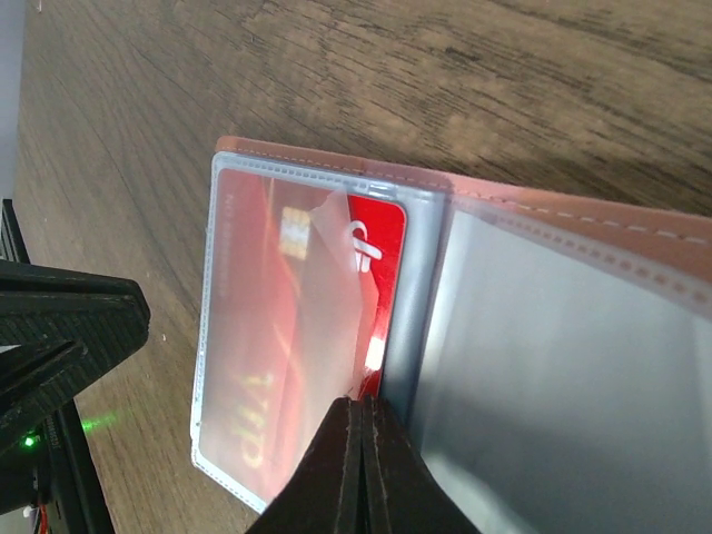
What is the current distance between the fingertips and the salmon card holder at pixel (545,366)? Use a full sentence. The salmon card holder at pixel (545,366) lies roughly 4cm from the fingertips.
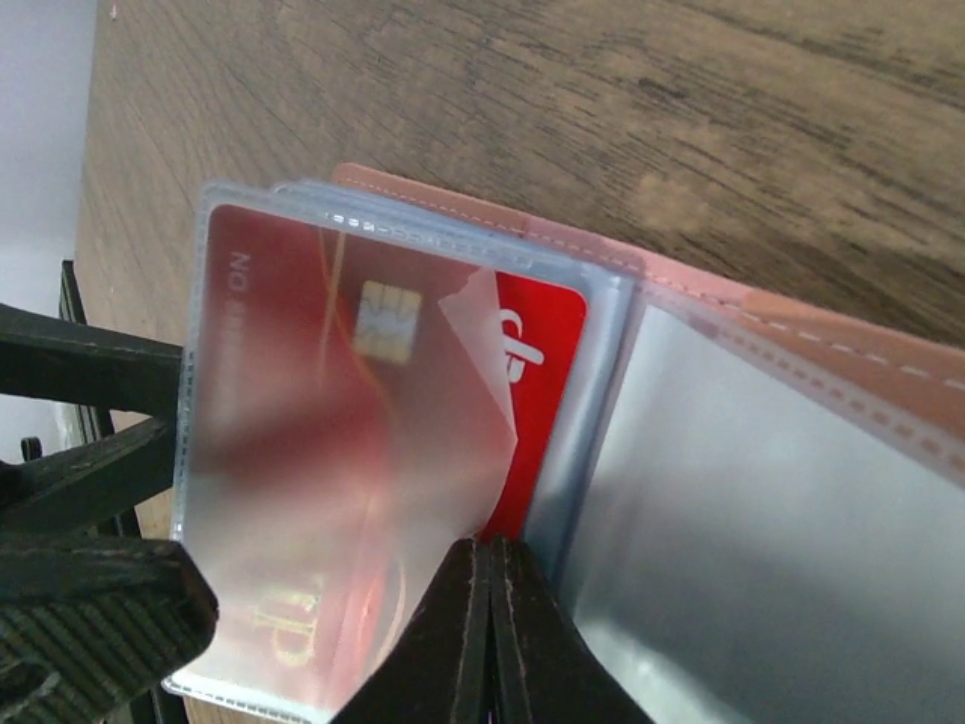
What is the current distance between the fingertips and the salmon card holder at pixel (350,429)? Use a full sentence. The salmon card holder at pixel (350,429) lies roughly 3cm from the fingertips.
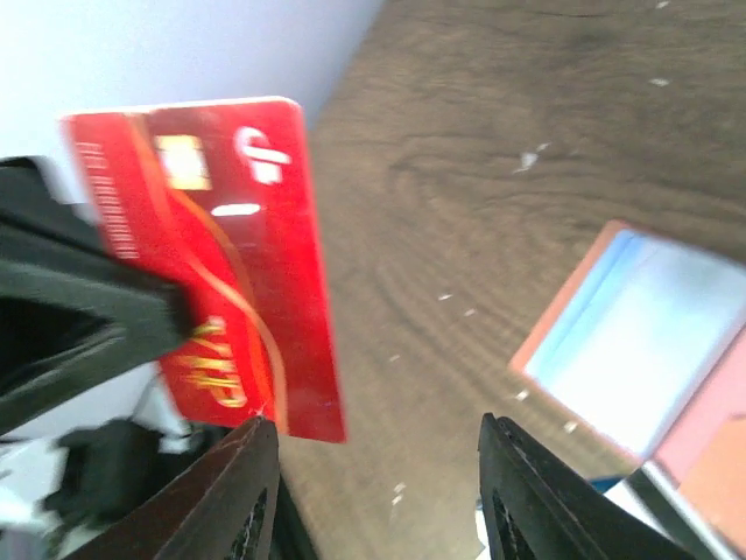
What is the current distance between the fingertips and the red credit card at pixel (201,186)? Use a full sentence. The red credit card at pixel (201,186) lies roughly 7cm from the fingertips.
